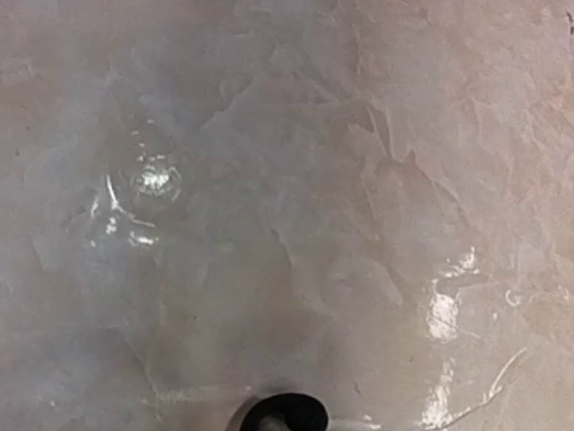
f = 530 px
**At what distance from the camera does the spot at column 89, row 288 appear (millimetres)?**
Estimated at 155 mm.

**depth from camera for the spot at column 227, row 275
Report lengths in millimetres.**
166 mm.

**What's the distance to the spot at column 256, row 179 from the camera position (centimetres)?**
18.3 cm from the camera.

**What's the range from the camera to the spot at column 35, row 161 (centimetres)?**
About 16.9 cm.

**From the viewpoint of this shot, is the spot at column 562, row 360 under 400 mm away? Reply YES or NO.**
YES

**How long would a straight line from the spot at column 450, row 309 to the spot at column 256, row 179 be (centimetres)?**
The distance is about 8.1 cm.

